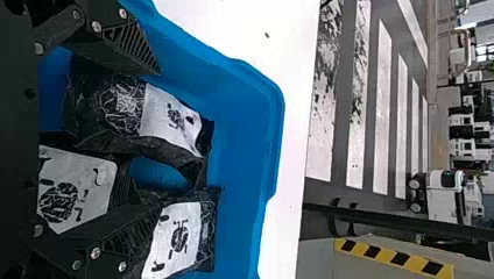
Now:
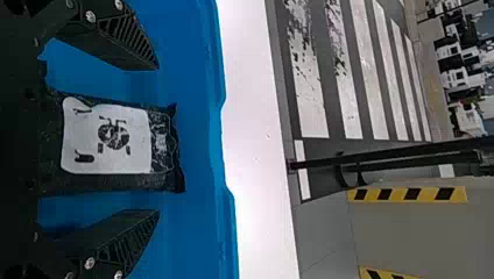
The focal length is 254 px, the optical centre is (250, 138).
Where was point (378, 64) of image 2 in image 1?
[391, 118]
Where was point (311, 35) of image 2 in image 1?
[336, 80]
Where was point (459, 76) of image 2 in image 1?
[467, 146]
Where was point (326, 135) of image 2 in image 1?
[328, 178]
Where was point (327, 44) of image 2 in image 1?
[349, 91]
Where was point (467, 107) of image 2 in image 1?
[469, 179]
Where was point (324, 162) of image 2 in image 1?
[322, 208]
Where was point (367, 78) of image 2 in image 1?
[379, 130]
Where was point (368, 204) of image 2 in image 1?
[354, 256]
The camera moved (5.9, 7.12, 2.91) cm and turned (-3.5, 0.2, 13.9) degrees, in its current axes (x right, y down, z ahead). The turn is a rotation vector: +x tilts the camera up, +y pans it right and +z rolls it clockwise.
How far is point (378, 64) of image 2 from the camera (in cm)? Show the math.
Same point in image 1: (391, 118)
Lens distortion: small
With the camera's turn undone = (391, 118) rotated by (3.5, -0.2, -13.9) degrees = (380, 69)
Parallax in y = 69 − 64 = 5 px, too small to triangulate
Depth ≈ 348.3 cm
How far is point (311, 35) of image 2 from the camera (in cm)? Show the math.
Same point in image 1: (336, 80)
Lens distortion: small
With the camera's turn undone = (336, 80) rotated by (3.5, -0.2, -13.9) degrees = (318, 44)
Parallax in y = 44 − 35 = 9 px, too small to triangulate
Depth ≈ 221.4 cm
